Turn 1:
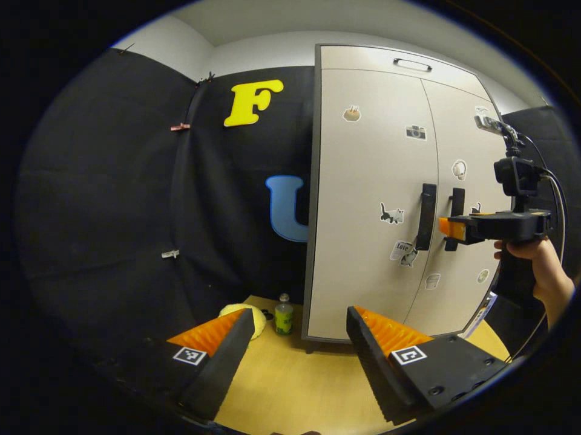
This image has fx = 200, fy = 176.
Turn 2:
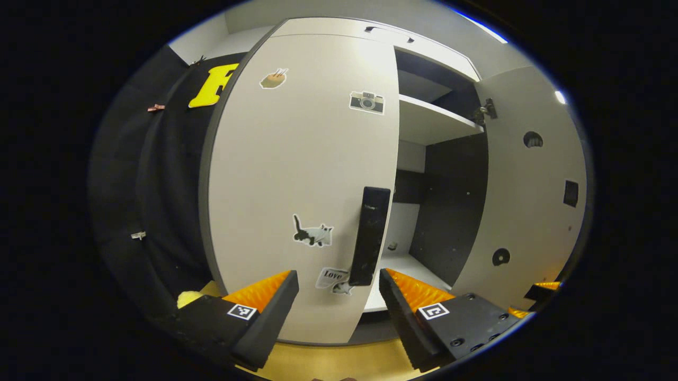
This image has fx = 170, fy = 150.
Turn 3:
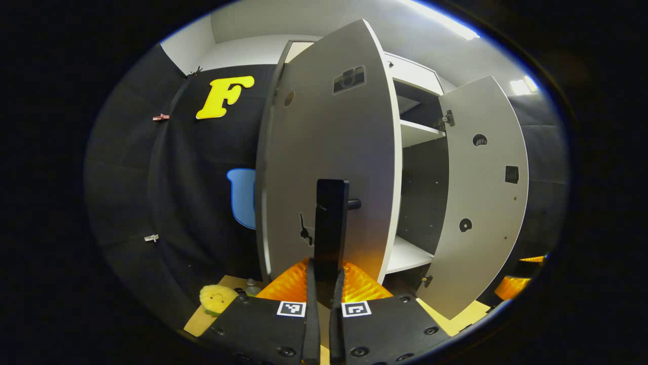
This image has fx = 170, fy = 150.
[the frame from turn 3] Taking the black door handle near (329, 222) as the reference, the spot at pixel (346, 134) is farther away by 1.4 in.
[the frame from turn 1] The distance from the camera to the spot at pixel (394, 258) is 14.1 in.
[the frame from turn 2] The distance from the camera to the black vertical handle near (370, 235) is 7.0 in.
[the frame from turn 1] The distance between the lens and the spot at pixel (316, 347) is 20.1 in.
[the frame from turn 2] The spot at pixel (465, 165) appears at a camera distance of 12.7 in.
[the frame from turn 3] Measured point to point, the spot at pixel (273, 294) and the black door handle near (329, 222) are 2.6 in apart.
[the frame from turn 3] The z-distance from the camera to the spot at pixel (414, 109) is 19.2 in.
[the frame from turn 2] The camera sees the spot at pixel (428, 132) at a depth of 15.3 in.
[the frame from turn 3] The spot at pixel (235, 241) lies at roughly 23.5 in from the camera.
